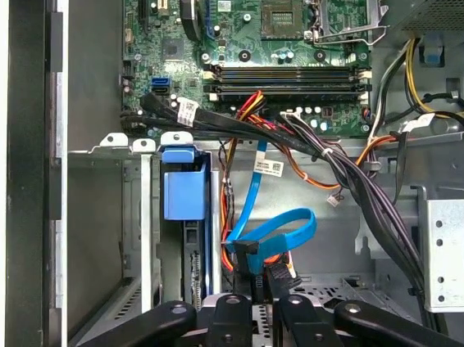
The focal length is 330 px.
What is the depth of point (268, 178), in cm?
33.5
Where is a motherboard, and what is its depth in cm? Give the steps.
Location: (221, 28)
Opposite edges: (124, 40), (369, 46)
Size in pixels = √((369 − 124)² + (46 − 40)²) = 245 px
True size ≈ 24.3 cm
Distance from the camera = focal length × true size ÷ size in pixels = 330 × 24.3 ÷ 245 = 32.7 cm
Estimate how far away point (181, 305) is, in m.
0.109
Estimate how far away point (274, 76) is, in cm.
31.4
